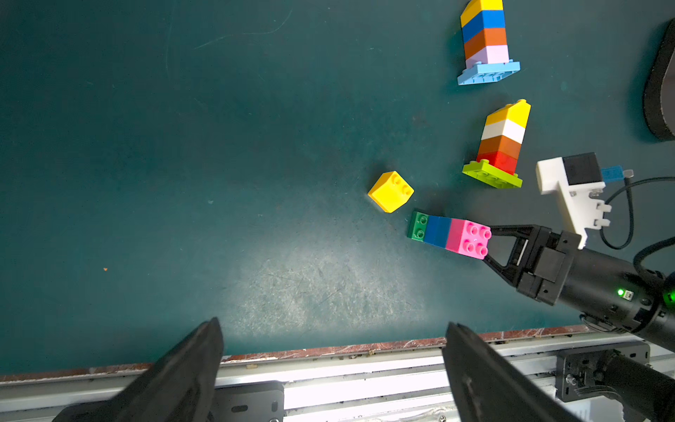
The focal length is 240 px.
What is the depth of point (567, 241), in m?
0.224
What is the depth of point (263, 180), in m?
0.247
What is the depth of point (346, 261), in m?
0.270
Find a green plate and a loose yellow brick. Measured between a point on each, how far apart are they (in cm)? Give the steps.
Green plate: pixel (418, 227), depth ≈ 27.9 cm
Loose yellow brick: pixel (391, 192), depth ≈ 25.4 cm
Offset in the image plane ≈ 5.4 cm
Depth offset = 27.9 - 25.4 = 2.5 cm
Distance = √(offset in the image plane² + depth offset²) = √(5.4² + 2.5²) = 6.0 cm
